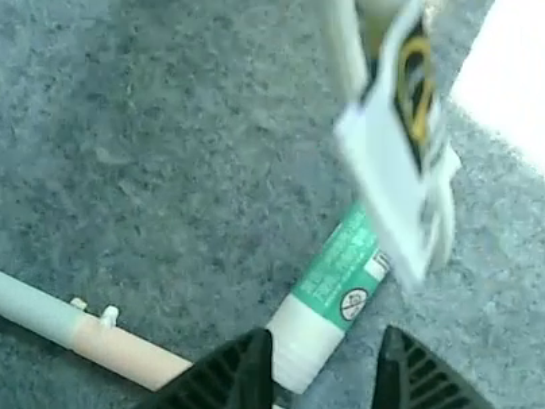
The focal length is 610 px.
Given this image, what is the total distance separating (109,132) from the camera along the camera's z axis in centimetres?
21.5

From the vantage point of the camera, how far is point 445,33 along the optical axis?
19.7cm

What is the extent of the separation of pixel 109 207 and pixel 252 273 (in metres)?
0.06

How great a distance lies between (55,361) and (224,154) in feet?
0.28

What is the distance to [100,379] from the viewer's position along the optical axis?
0.636 ft

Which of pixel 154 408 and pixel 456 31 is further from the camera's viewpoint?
pixel 456 31

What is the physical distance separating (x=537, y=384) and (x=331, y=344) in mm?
59

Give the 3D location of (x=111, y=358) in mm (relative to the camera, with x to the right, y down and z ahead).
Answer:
(-49, 47, 187)

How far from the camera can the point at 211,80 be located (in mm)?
212

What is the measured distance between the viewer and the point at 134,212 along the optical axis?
206 mm

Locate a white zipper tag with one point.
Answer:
(395, 165)

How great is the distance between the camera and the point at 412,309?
0.584ft

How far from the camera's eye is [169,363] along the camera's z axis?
0.599 ft

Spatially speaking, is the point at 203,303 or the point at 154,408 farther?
the point at 203,303

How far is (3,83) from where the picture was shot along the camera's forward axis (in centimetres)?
22.9

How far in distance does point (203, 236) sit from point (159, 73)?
2.39 inches

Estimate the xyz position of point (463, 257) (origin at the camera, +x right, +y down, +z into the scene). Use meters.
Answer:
(0.057, 0.016, 0.178)

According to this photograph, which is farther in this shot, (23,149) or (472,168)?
(23,149)
